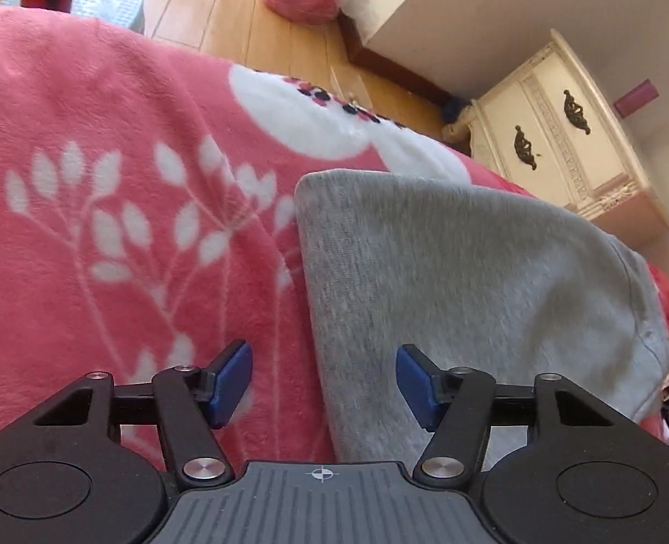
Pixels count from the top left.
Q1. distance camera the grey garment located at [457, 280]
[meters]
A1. 0.216 m

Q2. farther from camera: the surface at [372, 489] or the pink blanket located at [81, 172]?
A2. the pink blanket located at [81, 172]

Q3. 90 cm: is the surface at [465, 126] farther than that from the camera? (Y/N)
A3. Y

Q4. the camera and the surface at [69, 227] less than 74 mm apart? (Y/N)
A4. N

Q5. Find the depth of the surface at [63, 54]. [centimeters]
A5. 15.3 cm

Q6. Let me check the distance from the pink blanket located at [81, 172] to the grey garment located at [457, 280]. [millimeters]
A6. 195 mm

